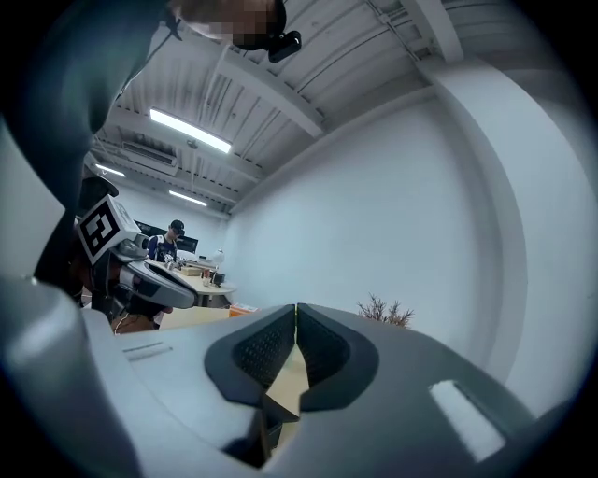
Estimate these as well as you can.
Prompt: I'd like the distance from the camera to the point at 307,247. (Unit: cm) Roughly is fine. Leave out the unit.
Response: 134

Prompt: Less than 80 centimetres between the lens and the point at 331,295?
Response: no

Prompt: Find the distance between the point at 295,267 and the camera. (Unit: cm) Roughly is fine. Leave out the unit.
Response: 138

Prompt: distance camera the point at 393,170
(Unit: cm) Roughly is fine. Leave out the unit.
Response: 86

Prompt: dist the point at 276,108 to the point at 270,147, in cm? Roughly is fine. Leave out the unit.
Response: 69

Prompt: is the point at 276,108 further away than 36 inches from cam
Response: yes

